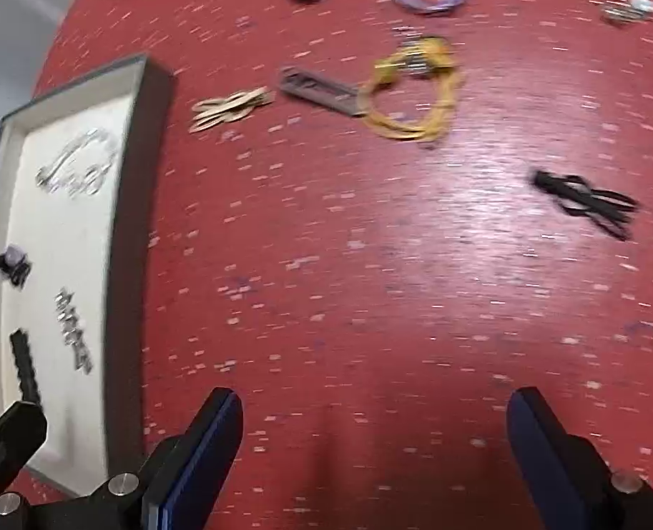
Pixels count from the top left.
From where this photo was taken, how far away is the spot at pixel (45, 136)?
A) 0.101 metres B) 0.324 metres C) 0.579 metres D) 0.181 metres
B
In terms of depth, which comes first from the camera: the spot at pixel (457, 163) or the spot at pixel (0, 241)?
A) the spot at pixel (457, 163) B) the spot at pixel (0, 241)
A
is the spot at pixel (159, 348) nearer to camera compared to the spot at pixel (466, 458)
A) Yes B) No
B
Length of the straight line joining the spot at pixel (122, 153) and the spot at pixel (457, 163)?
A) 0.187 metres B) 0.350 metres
A
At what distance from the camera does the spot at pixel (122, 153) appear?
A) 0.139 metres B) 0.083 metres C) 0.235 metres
C
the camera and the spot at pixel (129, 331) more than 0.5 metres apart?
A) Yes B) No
B
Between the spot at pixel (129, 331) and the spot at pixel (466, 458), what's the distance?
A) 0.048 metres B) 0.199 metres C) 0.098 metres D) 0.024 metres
B
